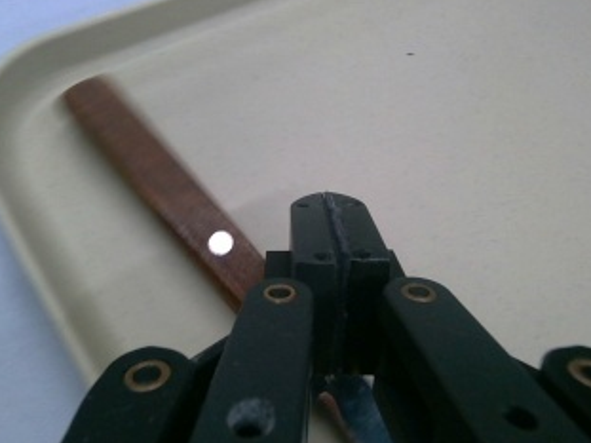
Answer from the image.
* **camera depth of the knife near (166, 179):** 0.117 m.
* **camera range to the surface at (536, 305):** 0.130 m.
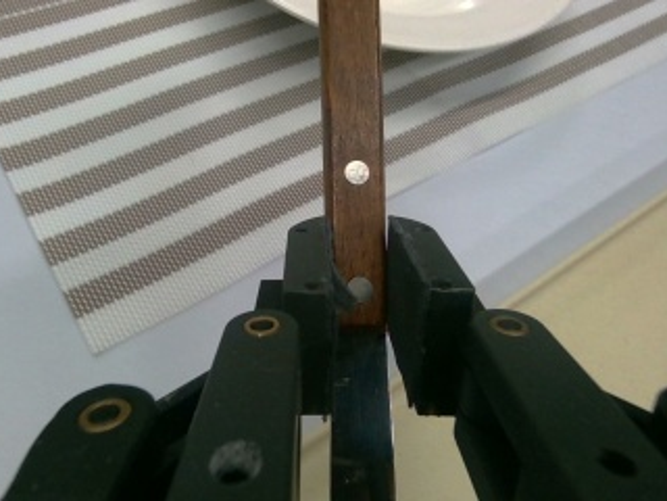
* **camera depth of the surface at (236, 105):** 0.203 m.
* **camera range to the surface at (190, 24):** 0.215 m.
